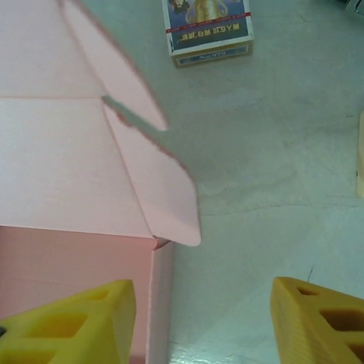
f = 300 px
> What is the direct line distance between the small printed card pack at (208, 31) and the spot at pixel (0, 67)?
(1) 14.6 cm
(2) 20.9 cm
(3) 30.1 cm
(1) 14.6 cm
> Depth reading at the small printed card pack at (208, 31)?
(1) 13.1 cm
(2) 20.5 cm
(2) 20.5 cm
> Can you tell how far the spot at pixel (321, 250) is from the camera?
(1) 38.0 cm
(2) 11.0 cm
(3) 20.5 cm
(3) 20.5 cm
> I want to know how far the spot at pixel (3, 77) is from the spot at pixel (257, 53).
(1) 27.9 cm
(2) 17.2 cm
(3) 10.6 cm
(2) 17.2 cm
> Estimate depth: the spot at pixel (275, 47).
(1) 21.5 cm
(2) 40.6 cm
(1) 21.5 cm
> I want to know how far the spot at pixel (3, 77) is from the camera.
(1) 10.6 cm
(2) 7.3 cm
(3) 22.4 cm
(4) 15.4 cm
(1) 10.6 cm
